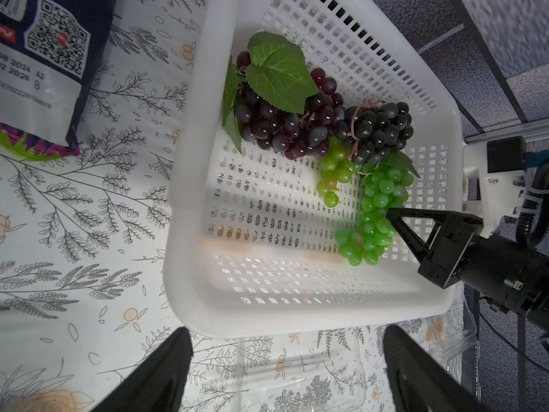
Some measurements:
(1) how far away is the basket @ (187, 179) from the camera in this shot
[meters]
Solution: 0.119
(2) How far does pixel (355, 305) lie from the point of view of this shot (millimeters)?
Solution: 190
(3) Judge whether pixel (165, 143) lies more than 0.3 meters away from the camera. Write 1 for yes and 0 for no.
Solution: 0
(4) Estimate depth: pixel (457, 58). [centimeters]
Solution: 41.0
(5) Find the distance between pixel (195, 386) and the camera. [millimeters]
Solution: 219
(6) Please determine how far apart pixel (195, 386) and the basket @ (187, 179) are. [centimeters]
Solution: 19.9
